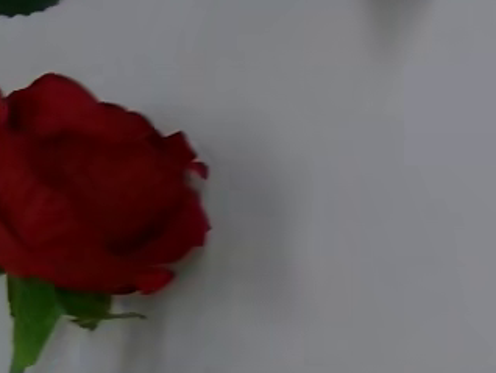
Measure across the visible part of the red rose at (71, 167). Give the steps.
Actual size ≈ 5.6 cm
Endpoints: (19, 277), (102, 104)
Apparent size = √((102 − 19)² + (277 − 104)²) = 192 px
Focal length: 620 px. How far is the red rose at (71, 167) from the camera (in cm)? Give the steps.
Distance from the camera = focal length × actual size ÷ apparent size = 620 × 5.6 ÷ 192 = 18.1 cm
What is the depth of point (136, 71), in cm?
23.1
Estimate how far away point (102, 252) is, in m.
0.175
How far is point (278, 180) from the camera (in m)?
0.219
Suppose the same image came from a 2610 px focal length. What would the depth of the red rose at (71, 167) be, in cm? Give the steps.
Distance from the camera = focal length × actual size ÷ apparent size = 2610 × 5.6 ÷ 192 = 76.1 cm
